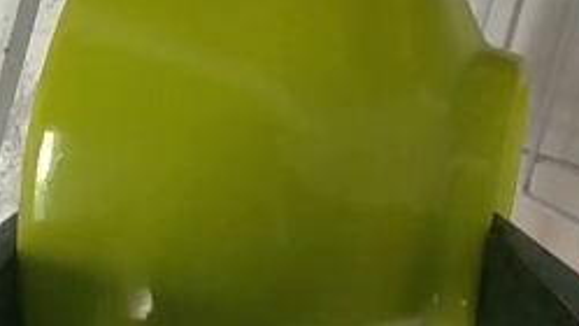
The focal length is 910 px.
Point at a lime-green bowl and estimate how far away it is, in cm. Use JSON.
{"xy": [280, 119], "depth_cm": 12.0}
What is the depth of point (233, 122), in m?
0.12
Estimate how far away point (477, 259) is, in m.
0.13
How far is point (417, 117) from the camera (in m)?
0.13
